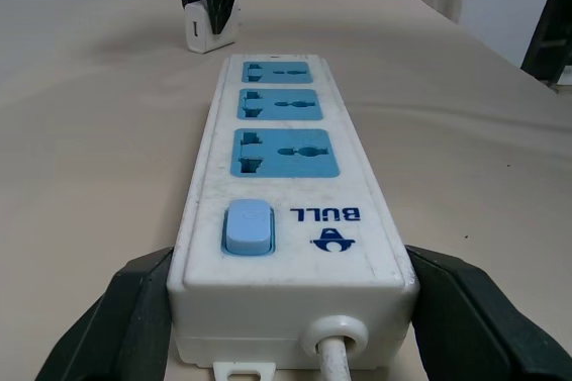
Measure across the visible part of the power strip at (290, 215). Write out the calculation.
Physical size ≈ 5.8 cm
Opposite edges: (175, 246), (380, 191)
Size in pixels = sqrt((380 - 175)^2 + (246 - 191)^2) = 212 px
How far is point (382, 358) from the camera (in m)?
0.100
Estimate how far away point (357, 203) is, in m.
0.107
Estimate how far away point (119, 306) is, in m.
0.069
